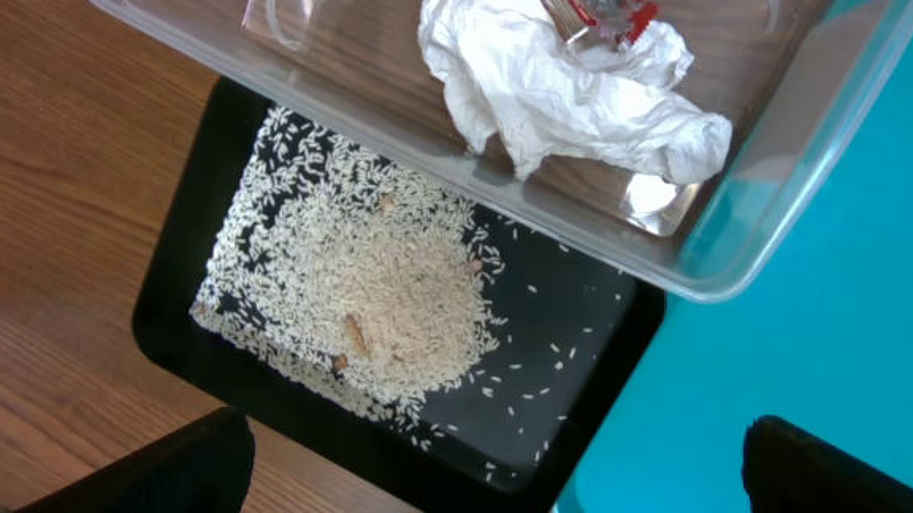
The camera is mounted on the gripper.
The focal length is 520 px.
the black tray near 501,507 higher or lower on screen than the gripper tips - lower
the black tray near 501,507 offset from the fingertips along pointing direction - 148 mm
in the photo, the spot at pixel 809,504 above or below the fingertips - below
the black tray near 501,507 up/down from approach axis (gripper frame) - 211 mm down
